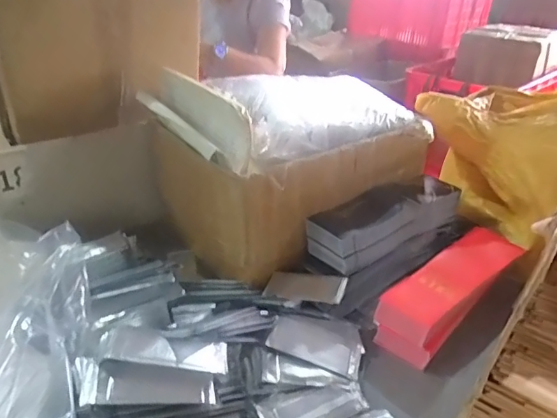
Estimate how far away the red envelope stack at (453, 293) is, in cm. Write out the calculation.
Edge pixels: (491, 231), (387, 350)
Real size ≈ 23.8 cm
Apparent size = √((491 - 387)² + (350 - 231)²) = 158 px
Focal length ≈ 470 px
Distance = focal length × real size / apparent size = 470 × 23.8 / 158 = 70.8 cm
